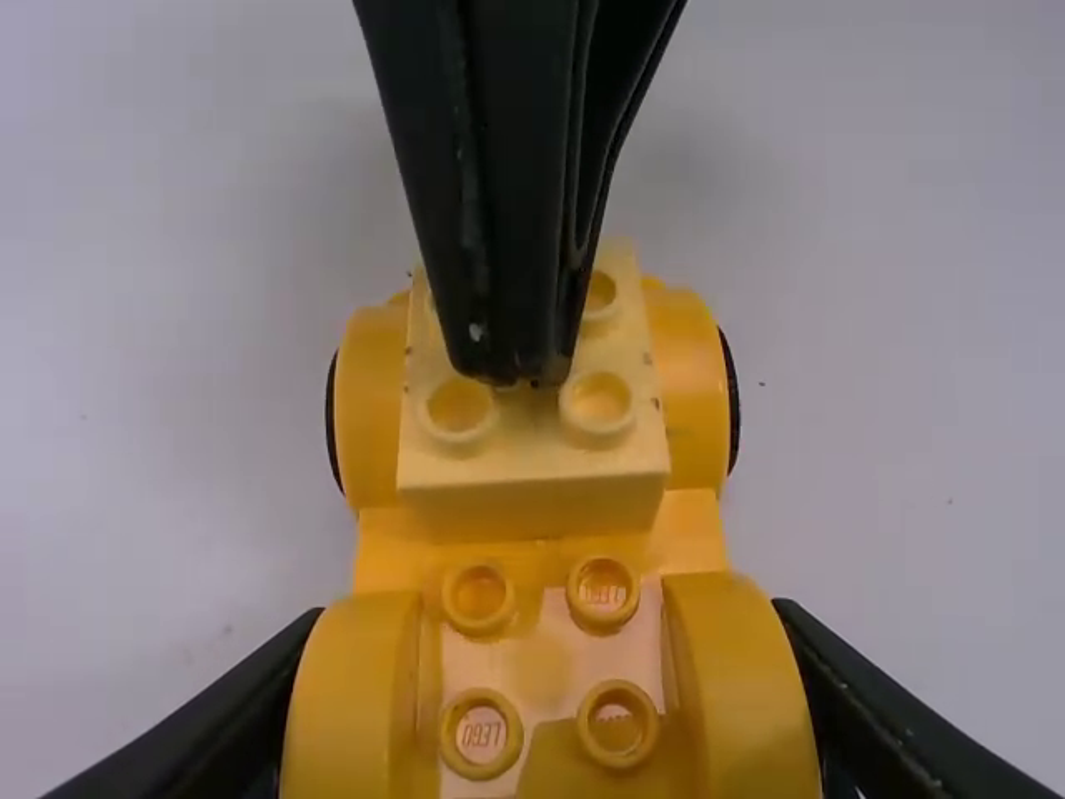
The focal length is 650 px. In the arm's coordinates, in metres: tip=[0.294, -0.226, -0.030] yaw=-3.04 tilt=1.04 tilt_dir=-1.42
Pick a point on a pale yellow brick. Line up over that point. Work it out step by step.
Pale yellow brick: pixel (533, 468)
Going straight down, the gripper lands at: (550, 641)
Gap right in the image ~ 0.000 m
Gap up in the image ~ 0.012 m
Image right, in the arm's axes = (cos(yaw), sin(yaw)) = (cos(-3.04), sin(-3.04)) = (-0.995, -0.101)
Image up, in the arm's axes = (-sin(yaw), cos(yaw)) = (0.101, -0.995)
Move = gap right * image right + gap up * image up = 0.000 * (-0.995, -0.101) + 0.012 * (0.101, -0.995) = (0.001, -0.012) m
Target = tip + move = (0.294, -0.226) + (0.001, -0.012) = (0.295, -0.238) m
Length of the move = sqrt(0.001**2 + (-0.012)**2) = 0.012 m
Lined up already (within 0.02 m)? 0.012 < 0.02, so yes
